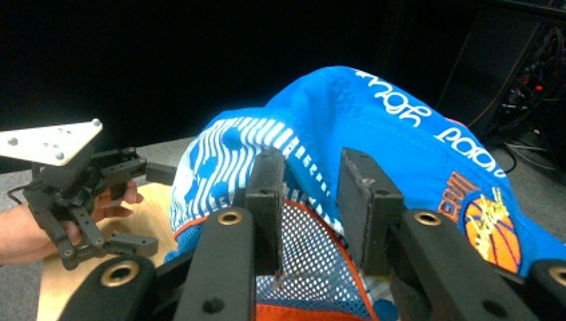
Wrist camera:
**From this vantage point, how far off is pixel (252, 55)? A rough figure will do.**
1.2m

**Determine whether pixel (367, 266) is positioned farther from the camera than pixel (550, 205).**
no

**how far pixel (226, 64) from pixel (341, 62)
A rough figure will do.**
0.5m

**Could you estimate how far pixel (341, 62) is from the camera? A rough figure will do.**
1.4m

